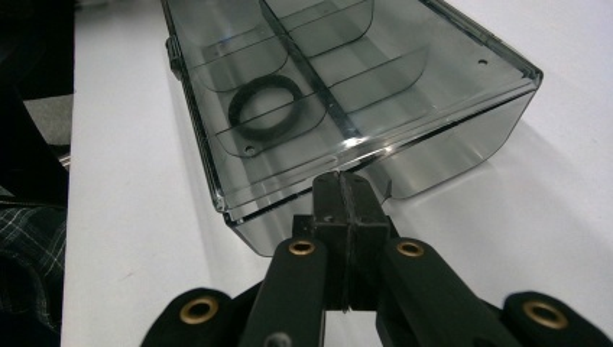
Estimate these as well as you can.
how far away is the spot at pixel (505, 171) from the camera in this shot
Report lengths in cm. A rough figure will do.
approximately 15cm
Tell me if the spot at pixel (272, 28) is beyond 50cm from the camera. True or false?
false
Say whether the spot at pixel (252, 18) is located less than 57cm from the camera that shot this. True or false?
true
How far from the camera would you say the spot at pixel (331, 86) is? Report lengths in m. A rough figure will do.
approximately 0.20m
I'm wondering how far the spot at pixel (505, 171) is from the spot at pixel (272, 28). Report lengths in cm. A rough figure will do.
approximately 18cm
